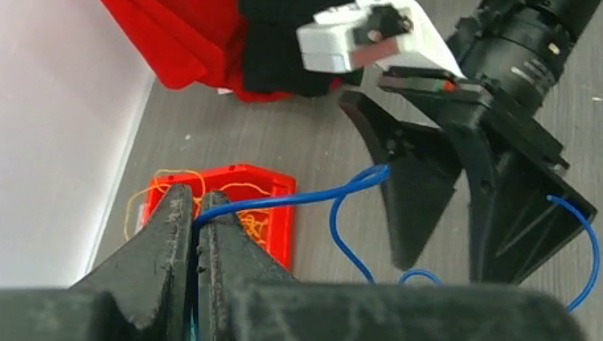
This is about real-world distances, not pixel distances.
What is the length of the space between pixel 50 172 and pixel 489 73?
633 millimetres

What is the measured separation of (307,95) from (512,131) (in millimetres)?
457

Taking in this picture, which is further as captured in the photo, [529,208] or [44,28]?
[44,28]

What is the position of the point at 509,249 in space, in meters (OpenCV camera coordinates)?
(0.104, 0.039, 0.319)

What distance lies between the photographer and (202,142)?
31.80 inches

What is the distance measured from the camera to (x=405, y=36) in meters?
0.291

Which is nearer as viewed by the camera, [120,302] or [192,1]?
[120,302]

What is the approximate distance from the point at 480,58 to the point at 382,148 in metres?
0.077

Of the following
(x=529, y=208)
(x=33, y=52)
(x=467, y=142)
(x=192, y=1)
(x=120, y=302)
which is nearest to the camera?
(x=120, y=302)

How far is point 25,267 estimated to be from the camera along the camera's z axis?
726 millimetres

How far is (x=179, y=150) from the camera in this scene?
0.822m

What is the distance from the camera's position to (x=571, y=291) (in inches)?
21.80

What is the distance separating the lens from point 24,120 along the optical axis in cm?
72.0

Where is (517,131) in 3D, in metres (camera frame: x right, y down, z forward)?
(0.101, -0.019, 0.294)

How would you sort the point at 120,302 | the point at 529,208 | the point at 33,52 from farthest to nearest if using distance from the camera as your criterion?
the point at 33,52 → the point at 529,208 → the point at 120,302

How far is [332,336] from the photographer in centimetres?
3.4

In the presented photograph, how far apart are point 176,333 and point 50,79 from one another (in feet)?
2.549

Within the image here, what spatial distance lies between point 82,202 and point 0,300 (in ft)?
2.755

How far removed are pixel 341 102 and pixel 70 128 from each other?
0.563m

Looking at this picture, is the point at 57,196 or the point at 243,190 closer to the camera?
the point at 243,190

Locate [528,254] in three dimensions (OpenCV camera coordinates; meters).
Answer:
(0.116, 0.043, 0.327)

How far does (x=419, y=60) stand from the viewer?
30.7cm

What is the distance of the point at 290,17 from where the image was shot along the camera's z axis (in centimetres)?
50.7
